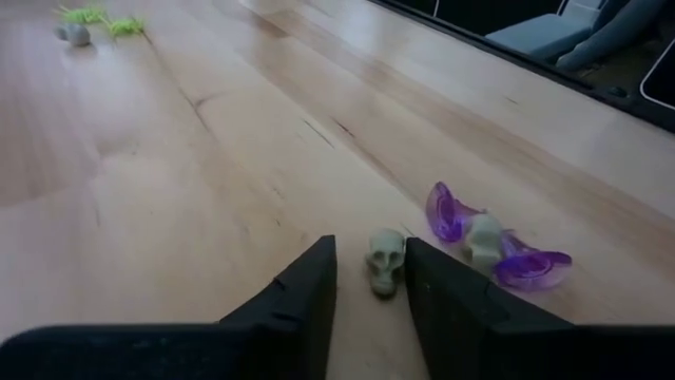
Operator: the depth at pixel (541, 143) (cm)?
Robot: It's 16cm away.
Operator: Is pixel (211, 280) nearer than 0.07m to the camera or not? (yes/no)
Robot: No.
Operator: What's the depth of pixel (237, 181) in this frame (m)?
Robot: The depth is 0.14m.
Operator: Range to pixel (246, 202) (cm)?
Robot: 13cm or so.
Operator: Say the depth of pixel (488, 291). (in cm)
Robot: Maybe 7cm.
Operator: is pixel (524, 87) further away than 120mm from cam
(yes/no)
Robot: Yes.
